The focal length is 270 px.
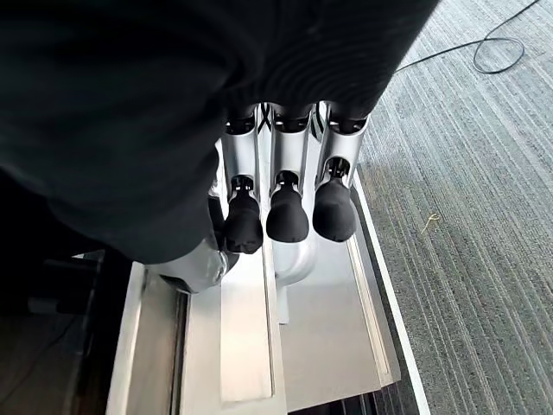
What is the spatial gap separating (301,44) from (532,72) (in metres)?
0.851

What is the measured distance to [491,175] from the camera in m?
0.573

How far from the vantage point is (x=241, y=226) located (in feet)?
0.373

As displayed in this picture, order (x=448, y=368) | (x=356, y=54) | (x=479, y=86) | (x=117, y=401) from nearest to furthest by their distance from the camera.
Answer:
1. (x=356, y=54)
2. (x=117, y=401)
3. (x=448, y=368)
4. (x=479, y=86)

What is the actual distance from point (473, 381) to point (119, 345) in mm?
616

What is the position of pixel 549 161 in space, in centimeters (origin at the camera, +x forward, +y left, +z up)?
(52.4, -56.2, 11.7)

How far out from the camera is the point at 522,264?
0.494 metres

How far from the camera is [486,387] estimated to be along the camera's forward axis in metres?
0.462

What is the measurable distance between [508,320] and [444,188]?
0.934 ft

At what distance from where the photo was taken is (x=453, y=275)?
547mm

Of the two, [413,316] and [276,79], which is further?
[413,316]

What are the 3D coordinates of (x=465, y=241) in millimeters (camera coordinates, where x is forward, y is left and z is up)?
(557, -413, -43)

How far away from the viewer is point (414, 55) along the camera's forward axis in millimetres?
785

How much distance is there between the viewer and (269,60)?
0.208ft

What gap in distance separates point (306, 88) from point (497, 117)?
0.765 m

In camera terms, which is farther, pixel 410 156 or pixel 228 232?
pixel 410 156

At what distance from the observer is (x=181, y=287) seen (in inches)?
3.91

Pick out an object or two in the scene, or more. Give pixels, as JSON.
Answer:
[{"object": "door panel", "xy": [324, 346]}]
